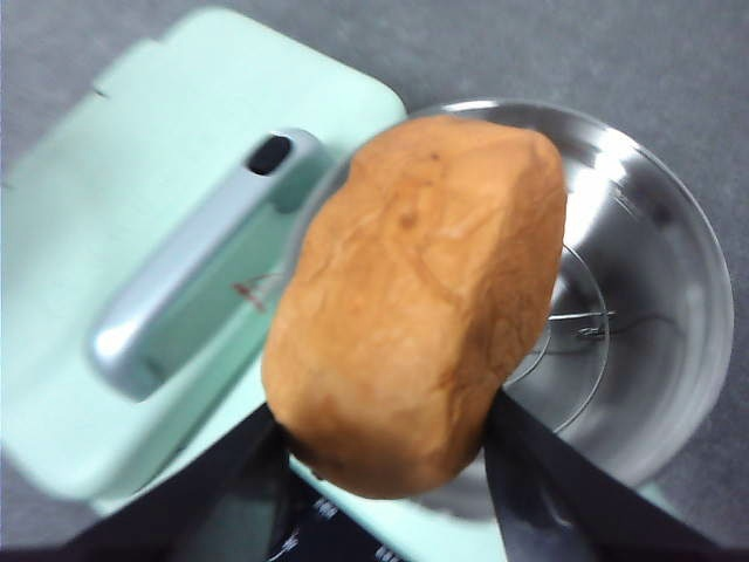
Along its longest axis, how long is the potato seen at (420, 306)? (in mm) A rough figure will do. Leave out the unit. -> 74
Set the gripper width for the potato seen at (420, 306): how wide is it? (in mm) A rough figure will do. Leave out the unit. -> 50
